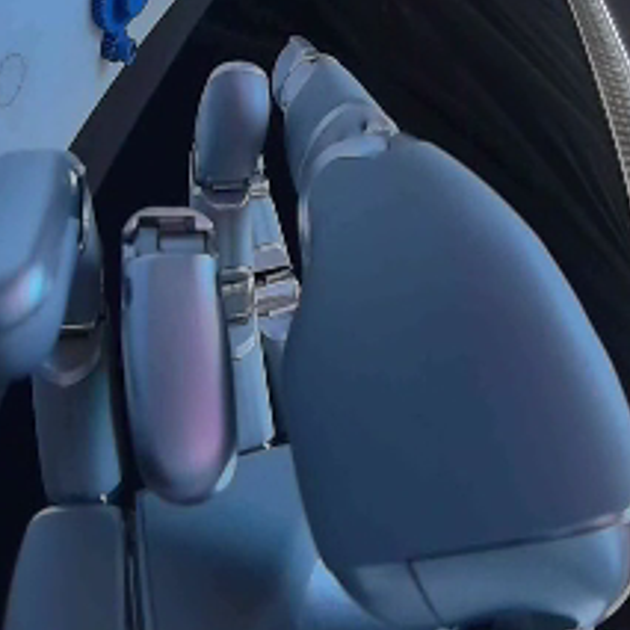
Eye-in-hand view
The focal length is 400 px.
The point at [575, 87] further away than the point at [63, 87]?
yes
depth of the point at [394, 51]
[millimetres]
922 mm
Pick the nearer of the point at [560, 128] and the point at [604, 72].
the point at [560, 128]
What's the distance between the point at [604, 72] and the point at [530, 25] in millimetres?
546 mm
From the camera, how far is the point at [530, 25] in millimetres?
1342 mm
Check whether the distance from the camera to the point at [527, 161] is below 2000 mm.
yes
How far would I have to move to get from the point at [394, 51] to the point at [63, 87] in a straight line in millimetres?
910 mm
